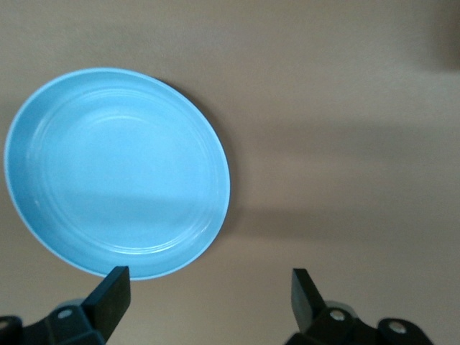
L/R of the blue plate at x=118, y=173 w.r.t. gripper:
Left
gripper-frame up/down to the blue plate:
4.8 cm up
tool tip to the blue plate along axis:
10.7 cm
